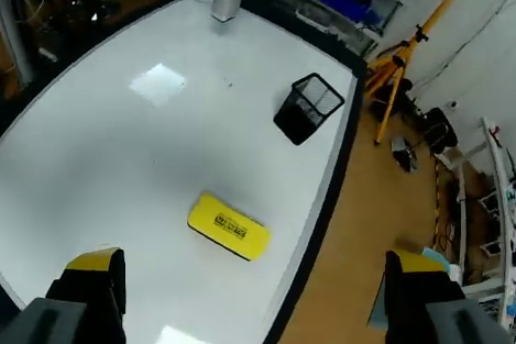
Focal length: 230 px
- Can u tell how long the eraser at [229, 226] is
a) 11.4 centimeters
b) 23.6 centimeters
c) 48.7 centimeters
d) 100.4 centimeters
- a)
